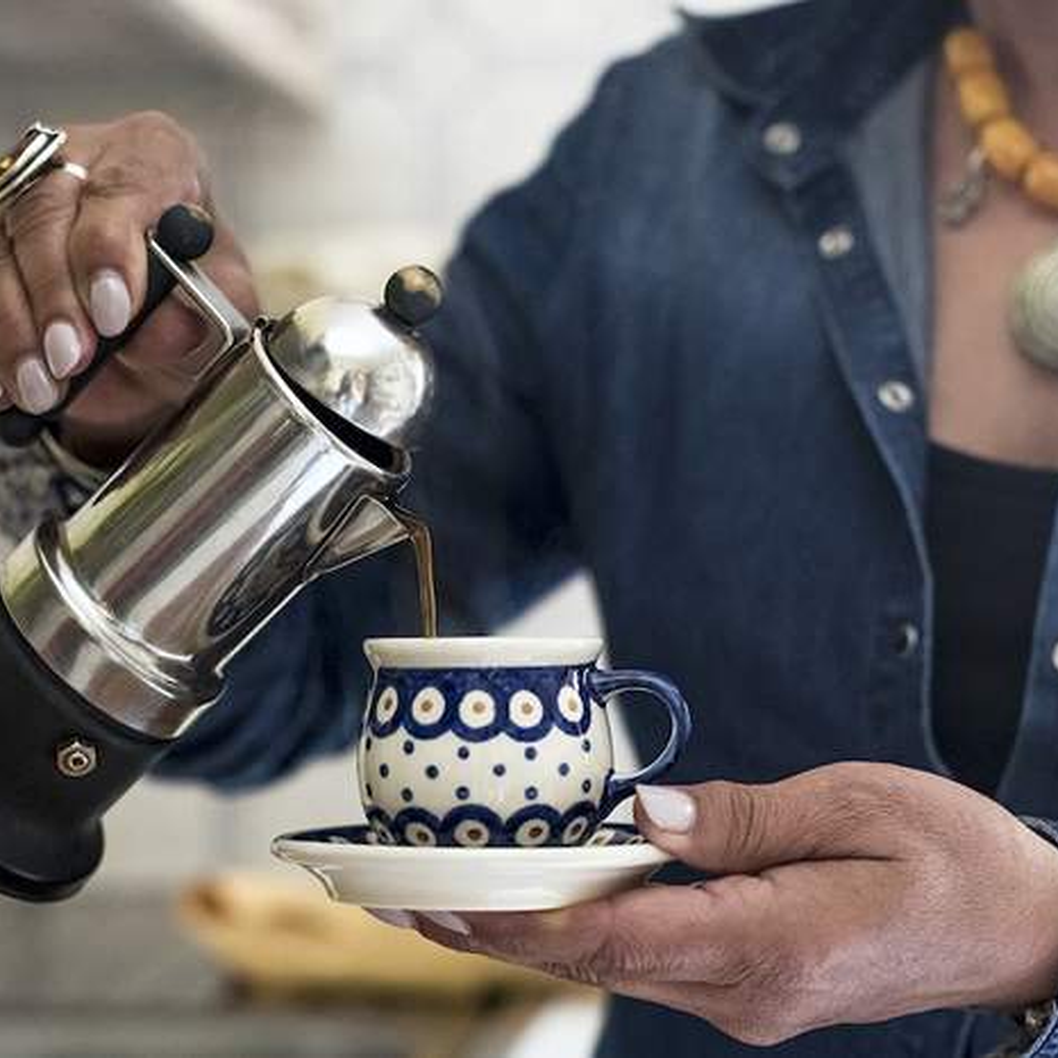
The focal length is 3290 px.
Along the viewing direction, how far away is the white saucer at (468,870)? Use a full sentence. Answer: The range from the camera to the white saucer at (468,870) is 90.6 centimetres.
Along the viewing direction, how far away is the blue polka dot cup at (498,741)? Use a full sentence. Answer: The range from the camera to the blue polka dot cup at (498,741) is 97.5 centimetres.
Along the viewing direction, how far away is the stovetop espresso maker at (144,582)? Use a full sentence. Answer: The range from the camera to the stovetop espresso maker at (144,582) is 93.9 centimetres.
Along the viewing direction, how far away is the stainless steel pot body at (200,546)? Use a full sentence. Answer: The range from the camera to the stainless steel pot body at (200,546) is 93.9 centimetres.
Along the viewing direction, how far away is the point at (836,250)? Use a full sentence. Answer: The range from the camera to the point at (836,250) is 117.7 centimetres.
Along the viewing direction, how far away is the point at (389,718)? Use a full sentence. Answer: The range from the camera to the point at (389,718) is 99.7 centimetres.
